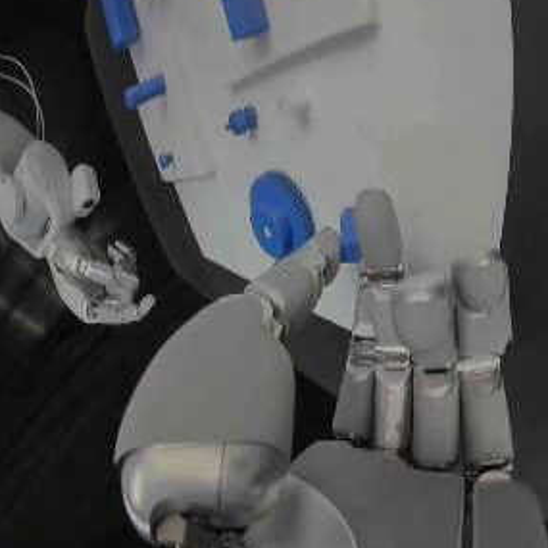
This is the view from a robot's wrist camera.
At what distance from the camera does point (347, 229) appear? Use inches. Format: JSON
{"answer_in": 5.2}
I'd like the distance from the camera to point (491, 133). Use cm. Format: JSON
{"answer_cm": 7.2}
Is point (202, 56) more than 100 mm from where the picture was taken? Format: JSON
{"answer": true}
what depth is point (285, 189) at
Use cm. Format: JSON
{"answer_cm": 17.2}
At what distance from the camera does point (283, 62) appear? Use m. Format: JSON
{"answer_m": 0.133}
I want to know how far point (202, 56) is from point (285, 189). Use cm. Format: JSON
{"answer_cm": 11.0}
